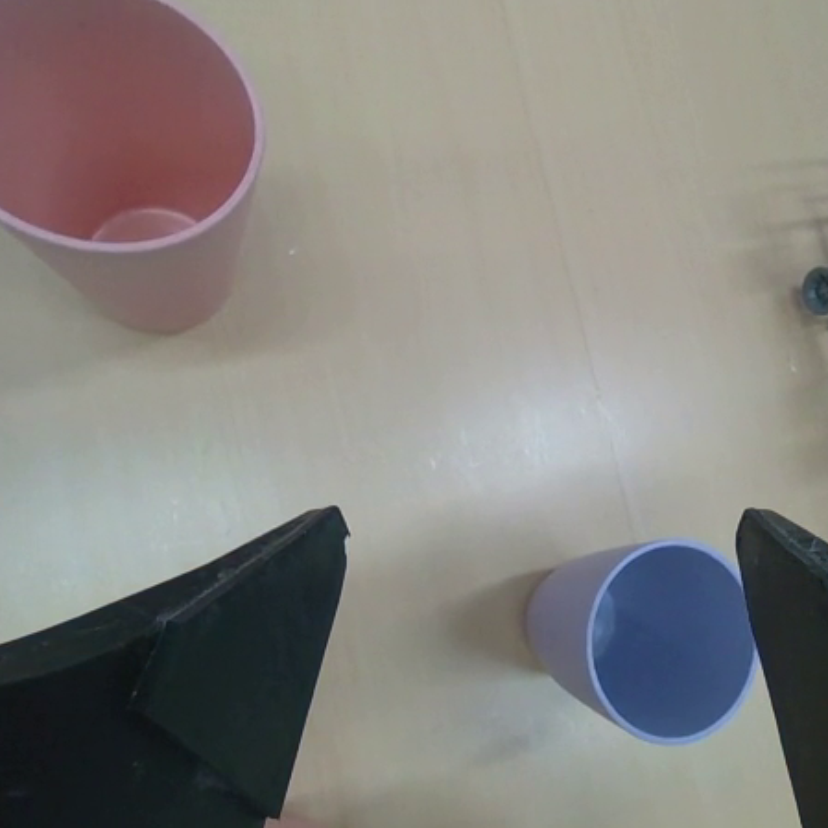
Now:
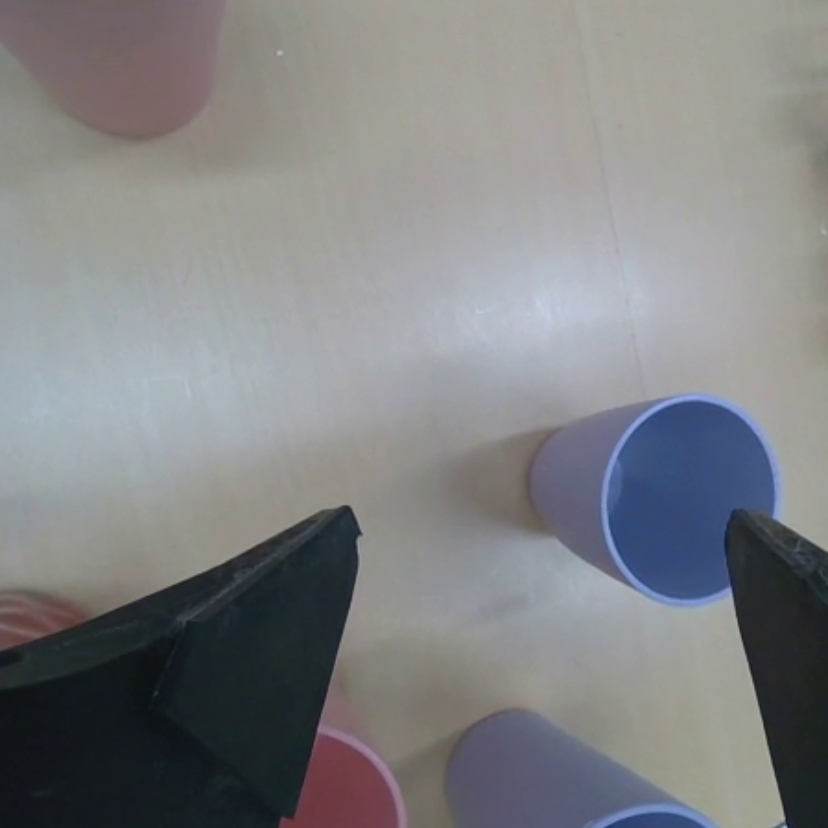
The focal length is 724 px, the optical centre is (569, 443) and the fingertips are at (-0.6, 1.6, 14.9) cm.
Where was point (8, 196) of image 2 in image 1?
[53, 390]
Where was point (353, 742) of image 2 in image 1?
out of view
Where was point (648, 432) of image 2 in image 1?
[634, 572]
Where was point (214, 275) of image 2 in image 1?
[230, 444]
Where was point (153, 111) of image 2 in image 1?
[181, 312]
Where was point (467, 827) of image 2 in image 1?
out of view
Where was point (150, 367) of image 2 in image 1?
[170, 533]
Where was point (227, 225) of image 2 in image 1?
[243, 400]
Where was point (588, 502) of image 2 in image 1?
[576, 639]
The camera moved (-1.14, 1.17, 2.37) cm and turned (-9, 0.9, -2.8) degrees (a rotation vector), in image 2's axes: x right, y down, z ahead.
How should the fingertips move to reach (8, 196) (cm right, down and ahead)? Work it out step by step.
Same point in image 1: (53, 390)
Lens distortion: small
With the camera's turn undone = (53, 390) rotated by (9, -0.9, 2.8) degrees = (27, 245)
Parallax in y = 245 − 196 = 49 px
Pixels from centre = 245 − 443 = -198 px
Depth = (focal length × move down − pixels from centre × move ahead) ÷ parallax = (724 × 1.17 − (-198) × 2.37) ÷ 49 = (847.08 − (-469.26)) ÷ 49 = 1316.34 ÷ 49 = 26.9 cm
Right of the camera ≈ -21.2 cm
Down from the camera ≈ -9.3 cm
From the fingertips = (right, down, depth) − fingertips = (-21.2, -9.3, 26.9) − (-0.6, 1.6, 14.9) = (-20.6, -10.9, 12.0) cm
Would the fingertips close on that exact spot? no
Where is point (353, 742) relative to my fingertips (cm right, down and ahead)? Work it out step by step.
Same point in image 1: out of view, so can't triangulate
Estimated depth ≈ 21.6 cm
Right of the camera = (x − centre x) × depth ÷ focal length = (353 − 569) × 21.6 ÷ 724 = -6.4 cm
Down from the camera = (y − centre y) × depth ÷ focal length = (742 − 443) × 21.6 ÷ 724 = 8.9 cm
From the fingertips = (right, down, depth) − fingertips = (-6.4, 8.9, 21.6) − (-0.6, 1.6, 14.9) = (-5.8, 7.3, 6.7) cm
Would the fingertips close on that exact spot? no
